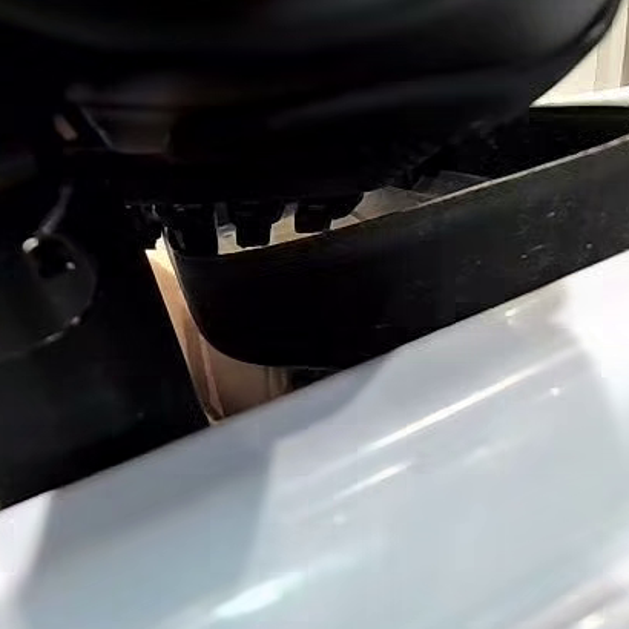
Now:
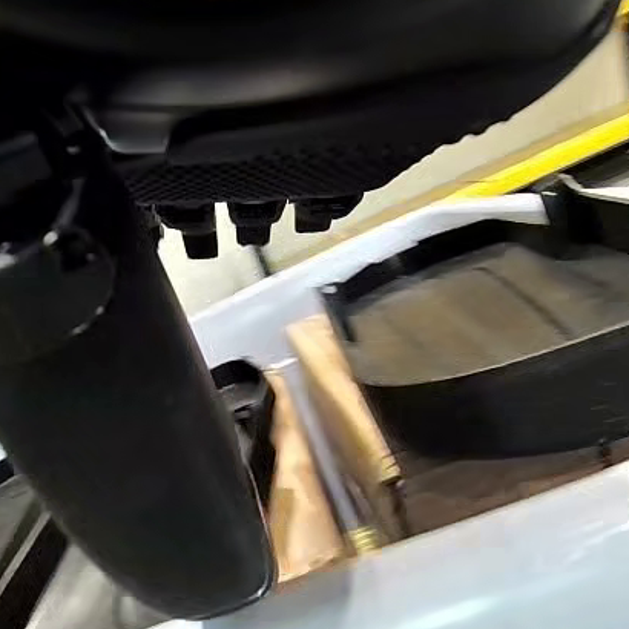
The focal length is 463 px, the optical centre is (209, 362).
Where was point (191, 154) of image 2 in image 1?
on the gripper
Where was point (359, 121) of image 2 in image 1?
on the gripper
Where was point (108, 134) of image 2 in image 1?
on the gripper
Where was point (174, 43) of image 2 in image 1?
on the gripper
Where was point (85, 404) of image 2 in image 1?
on the gripper
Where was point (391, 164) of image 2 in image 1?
on the gripper
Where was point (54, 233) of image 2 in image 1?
on the gripper
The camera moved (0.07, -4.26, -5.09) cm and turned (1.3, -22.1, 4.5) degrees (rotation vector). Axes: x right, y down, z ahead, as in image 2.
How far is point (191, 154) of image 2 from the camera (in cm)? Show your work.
In image 1: it moves with the camera, so can't triangulate
Depth ≈ 6.1 cm
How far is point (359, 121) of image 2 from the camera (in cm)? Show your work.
In image 1: it moves with the camera, so can't triangulate
Depth ≈ 5.7 cm
